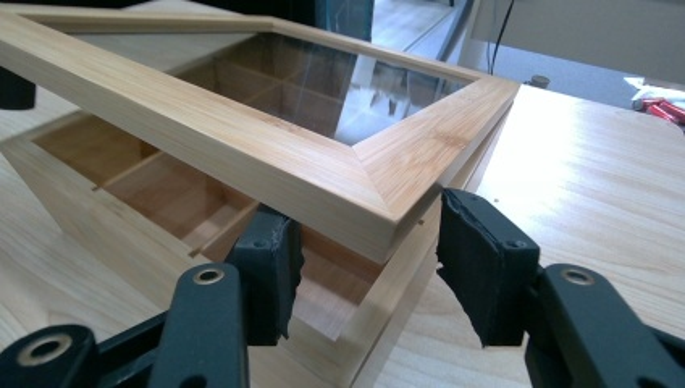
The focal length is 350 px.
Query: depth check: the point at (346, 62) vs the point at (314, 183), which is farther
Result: The point at (346, 62)
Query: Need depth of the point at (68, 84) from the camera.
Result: 12.0 cm
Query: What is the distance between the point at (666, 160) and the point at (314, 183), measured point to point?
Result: 39.9 cm
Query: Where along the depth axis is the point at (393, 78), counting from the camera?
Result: 27.5 cm
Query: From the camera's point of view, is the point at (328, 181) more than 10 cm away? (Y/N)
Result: N
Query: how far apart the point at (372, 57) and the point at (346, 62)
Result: 2.2 cm
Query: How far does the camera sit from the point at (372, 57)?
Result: 28.7 cm
